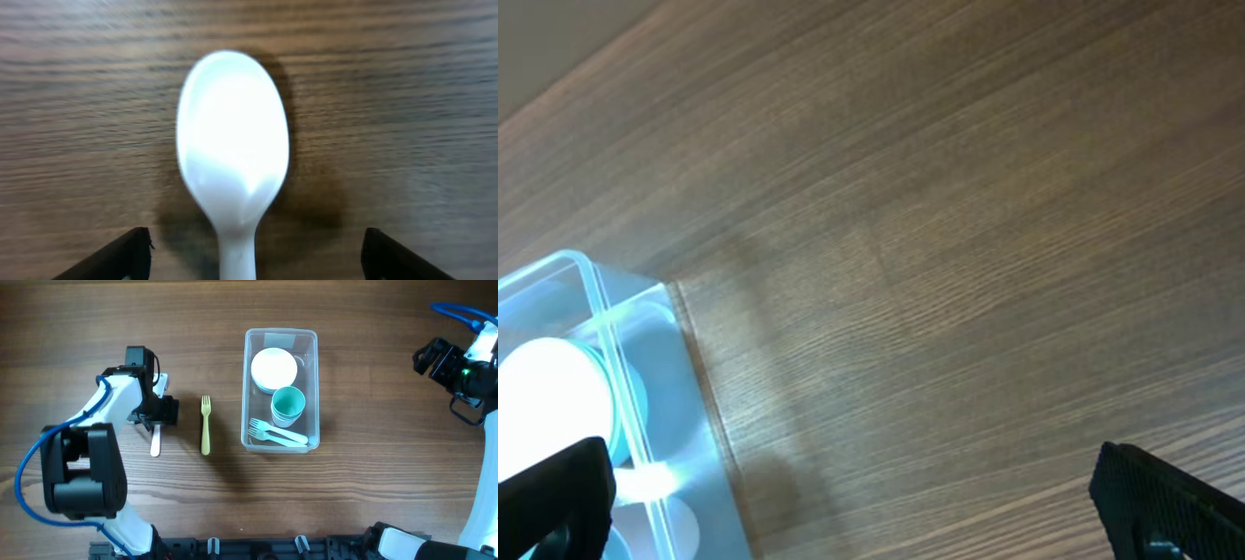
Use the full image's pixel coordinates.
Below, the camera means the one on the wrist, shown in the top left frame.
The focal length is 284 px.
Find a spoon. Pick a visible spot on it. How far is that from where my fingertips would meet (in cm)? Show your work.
Where the fingertips would meet: pixel (254, 241), depth ≈ 9.5 cm
Spoon: pixel (232, 140), depth ≈ 8.2 cm
Ahead = object depth - fingertip depth = 8.2 - 9.5 = -1.3 cm
Right of the fingertips ≈ -0.6 cm
Down from the fingertips ≈ -3.4 cm
Total distance = √(ahead² + right² + down²) = √((-1.3)² + (-0.6)² + (-3.4)²) = 3.7 cm
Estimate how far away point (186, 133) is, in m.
0.082
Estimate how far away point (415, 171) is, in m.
0.096
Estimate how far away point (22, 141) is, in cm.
9.1
